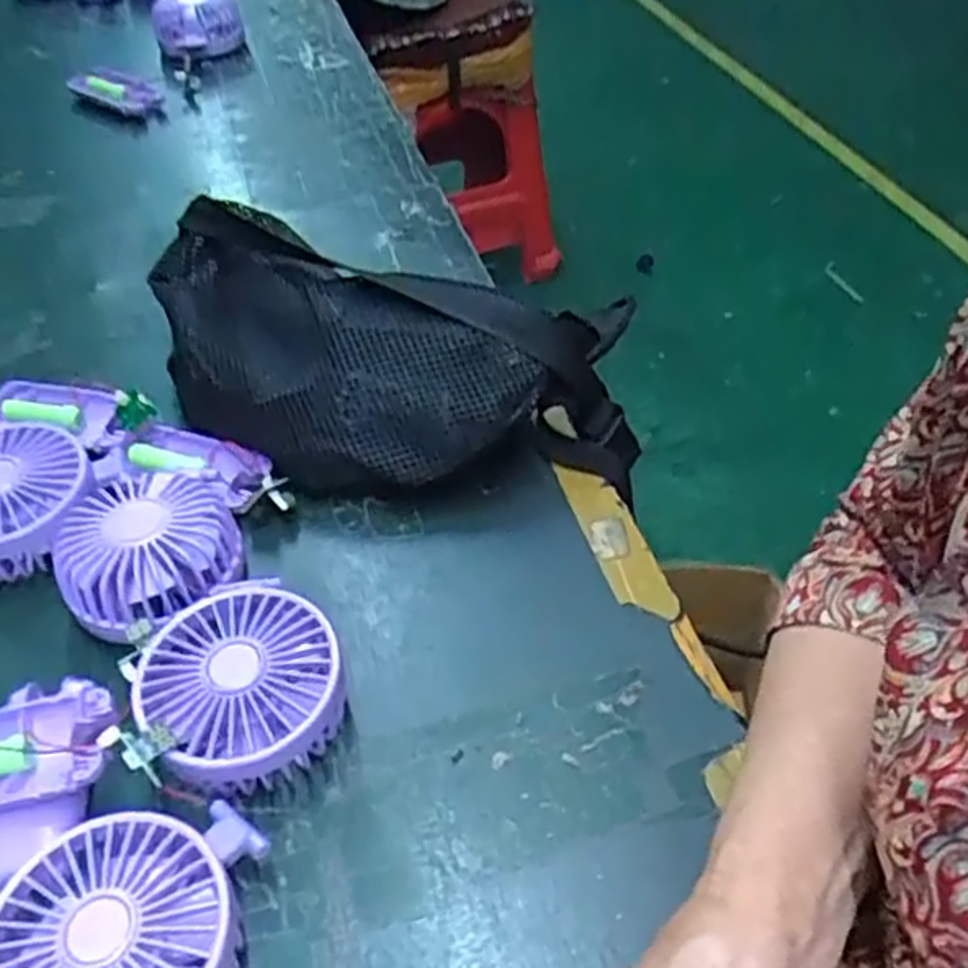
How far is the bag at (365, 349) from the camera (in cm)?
51.9
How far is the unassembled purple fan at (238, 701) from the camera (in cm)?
40.4
